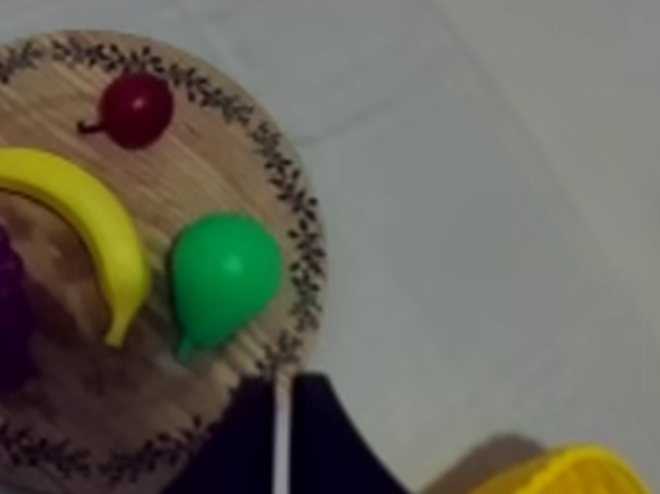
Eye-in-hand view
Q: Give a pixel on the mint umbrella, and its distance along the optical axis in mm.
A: No mint umbrella in view
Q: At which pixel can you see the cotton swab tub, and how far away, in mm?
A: Not in this picture
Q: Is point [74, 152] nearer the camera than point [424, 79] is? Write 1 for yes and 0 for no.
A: 1
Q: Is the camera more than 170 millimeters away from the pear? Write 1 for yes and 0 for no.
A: 1
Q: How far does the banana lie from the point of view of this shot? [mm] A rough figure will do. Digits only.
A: 425
